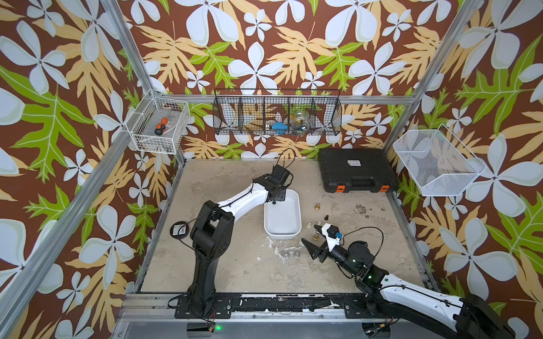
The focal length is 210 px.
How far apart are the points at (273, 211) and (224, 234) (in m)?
0.509
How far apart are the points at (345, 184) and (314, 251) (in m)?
0.464
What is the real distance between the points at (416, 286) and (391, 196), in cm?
66.9
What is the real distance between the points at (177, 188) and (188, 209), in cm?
16.1
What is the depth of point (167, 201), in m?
1.110
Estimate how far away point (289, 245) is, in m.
0.910
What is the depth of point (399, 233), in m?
0.952
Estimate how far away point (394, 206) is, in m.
1.067
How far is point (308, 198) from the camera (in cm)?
107.2
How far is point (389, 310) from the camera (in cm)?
62.0
